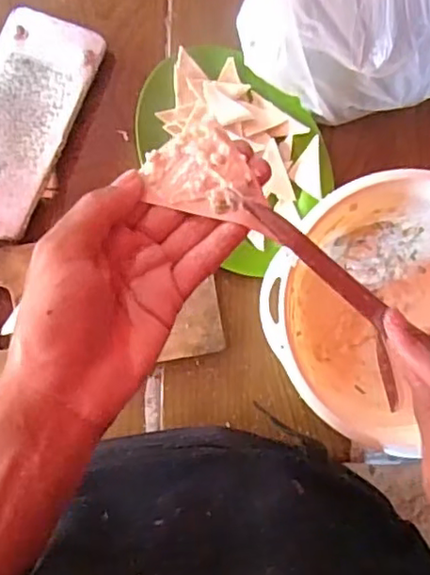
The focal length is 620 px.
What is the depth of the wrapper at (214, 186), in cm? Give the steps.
Edge pixels: (139, 169), (266, 203)
Real size ≈ 6.5 cm
Apparent size = √((266 − 139)² + (203 − 169)²) = 131 px
Depth = focal length × real size / apparent size = 620 × 6.5 / 131 = 30.8 cm
